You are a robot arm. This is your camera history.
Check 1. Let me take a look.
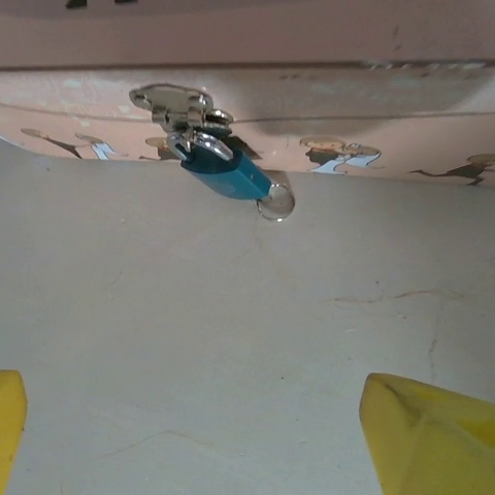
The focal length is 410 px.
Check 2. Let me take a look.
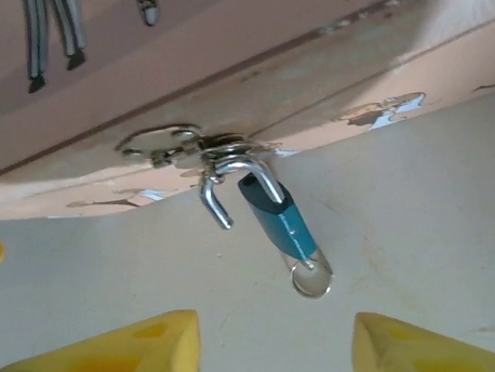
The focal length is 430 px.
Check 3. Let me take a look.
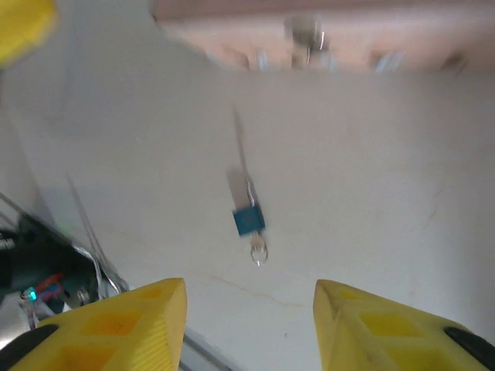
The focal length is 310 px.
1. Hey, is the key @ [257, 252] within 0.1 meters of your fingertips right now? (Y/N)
N
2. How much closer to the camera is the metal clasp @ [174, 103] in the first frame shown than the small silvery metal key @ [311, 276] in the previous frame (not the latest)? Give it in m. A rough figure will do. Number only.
0.05
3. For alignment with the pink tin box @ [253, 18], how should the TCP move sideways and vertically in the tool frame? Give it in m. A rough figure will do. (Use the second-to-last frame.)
0.00 to the left, 0.06 up
